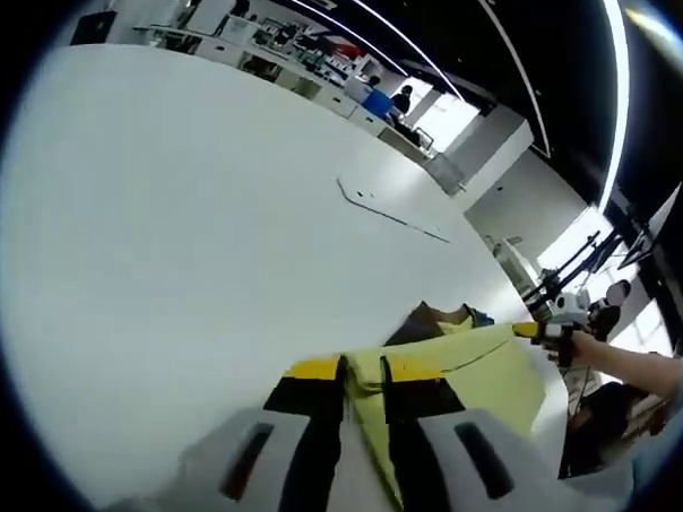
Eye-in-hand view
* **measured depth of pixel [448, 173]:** 259.4 cm.
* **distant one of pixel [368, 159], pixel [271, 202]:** Pixel [368, 159].
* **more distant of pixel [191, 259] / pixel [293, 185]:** Pixel [293, 185].
